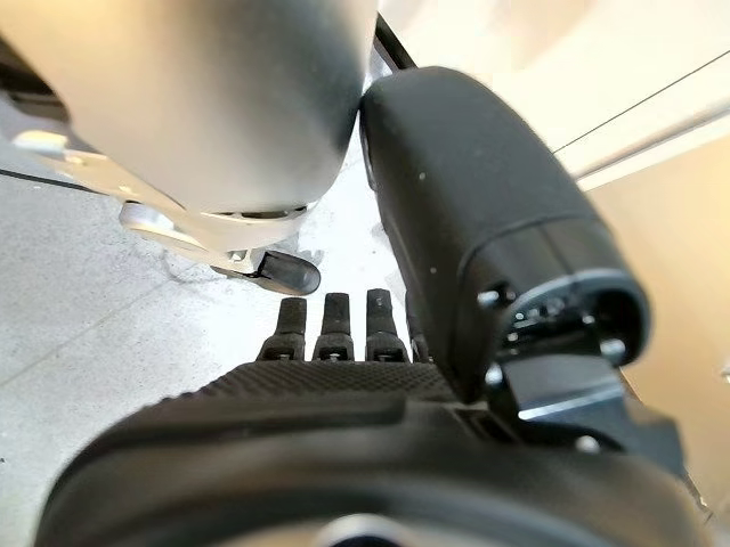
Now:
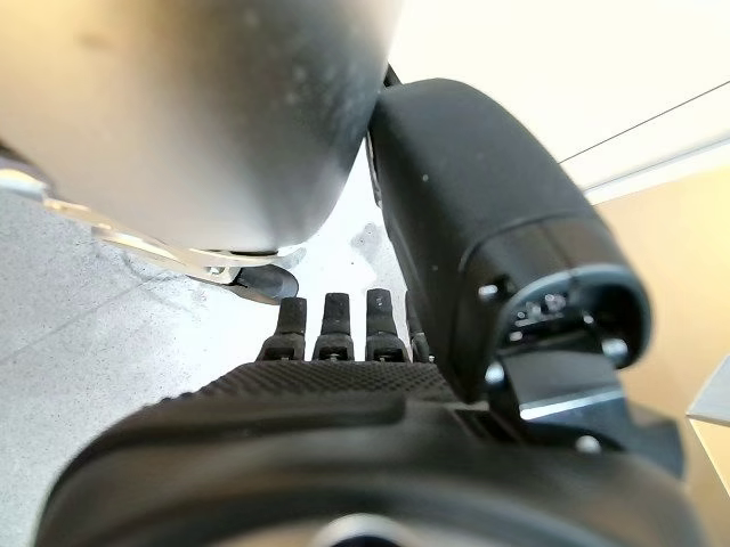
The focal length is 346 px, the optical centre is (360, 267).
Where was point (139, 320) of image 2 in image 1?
[171, 314]
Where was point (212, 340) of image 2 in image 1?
[240, 331]
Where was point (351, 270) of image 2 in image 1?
[373, 259]
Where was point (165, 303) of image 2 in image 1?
[195, 297]
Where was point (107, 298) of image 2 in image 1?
[140, 293]
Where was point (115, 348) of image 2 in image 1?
[150, 340]
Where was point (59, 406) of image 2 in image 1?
[100, 397]
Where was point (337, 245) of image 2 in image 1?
[357, 235]
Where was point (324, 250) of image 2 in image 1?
[345, 240]
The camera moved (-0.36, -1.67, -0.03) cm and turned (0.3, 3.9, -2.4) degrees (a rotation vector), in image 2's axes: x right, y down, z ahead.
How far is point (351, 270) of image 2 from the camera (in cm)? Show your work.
Same point in image 1: (373, 259)
Lens distortion: small
With the camera's turn undone = (373, 259) rotated by (-0.3, -3.9, 2.4) degrees = (350, 261)
Parallax in y = 261 - 270 = -9 px, too small to triangulate
Depth by eye ≈ 62.2 cm
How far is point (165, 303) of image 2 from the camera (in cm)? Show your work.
Same point in image 1: (195, 297)
Lens distortion: small
With the camera's turn undone = (195, 297) rotated by (-0.3, -3.9, 2.4) degrees = (164, 292)
Parallax in y = 292 - 303 = -11 px
Pixels from centre = 292 - 267 = 25 px
Depth = (focal length · move down - pixels from centre · move ahead) / parallax = (346 · (-1.67) - 25 · (-0.03)) / (-11) = (-577.82 - (-0.75)) / (-11) = -577.07 / (-11) = 52.5 cm
